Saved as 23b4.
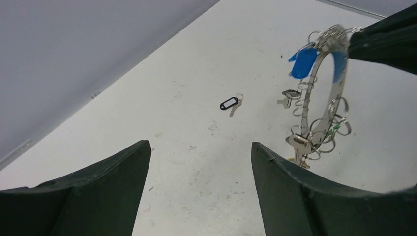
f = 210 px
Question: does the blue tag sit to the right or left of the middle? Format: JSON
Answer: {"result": "right"}

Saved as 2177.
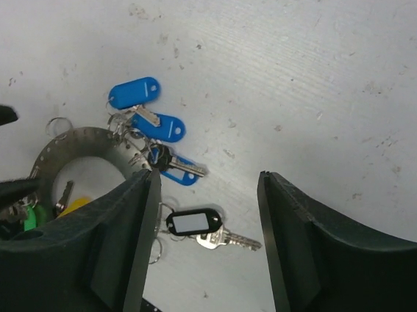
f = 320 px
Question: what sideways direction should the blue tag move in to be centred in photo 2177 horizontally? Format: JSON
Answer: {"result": "right"}

